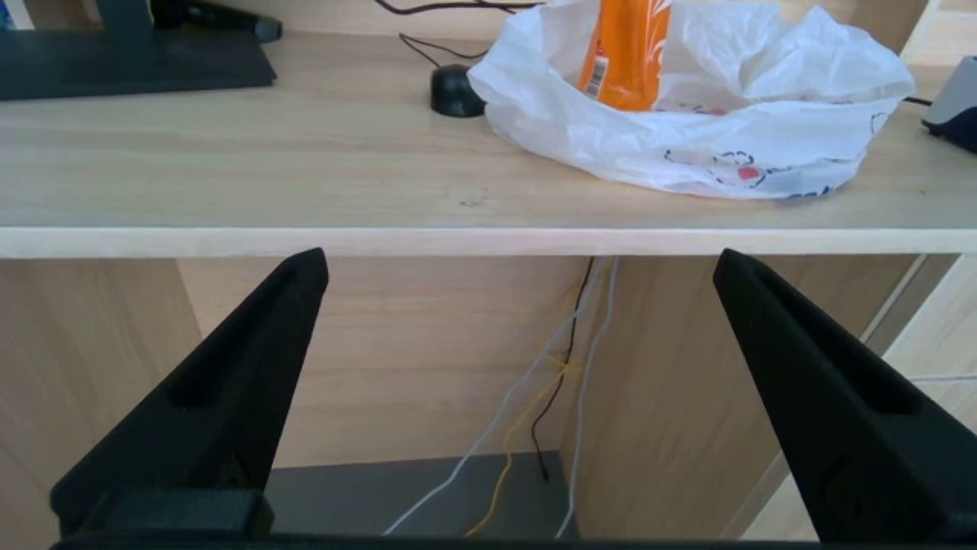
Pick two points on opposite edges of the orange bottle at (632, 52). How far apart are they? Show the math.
Actual size ~ 5.6 cm
Edge pixels: (592, 47), (661, 57)
Apparent size = sqrt((661 - 592)**2 + (57 - 47)**2) = 70 px
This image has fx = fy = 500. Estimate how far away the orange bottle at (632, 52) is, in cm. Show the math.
Distance from the camera = focal length * actual size / apparent size = 500 * 5.6 / 70 = 40.0 cm
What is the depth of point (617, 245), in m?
0.309
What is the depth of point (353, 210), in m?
0.298
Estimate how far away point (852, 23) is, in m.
0.710
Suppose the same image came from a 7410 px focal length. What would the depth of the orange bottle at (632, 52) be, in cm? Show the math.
Distance from the camera = focal length * actual size / apparent size = 7410 * 5.6 / 70 = 592.8 cm
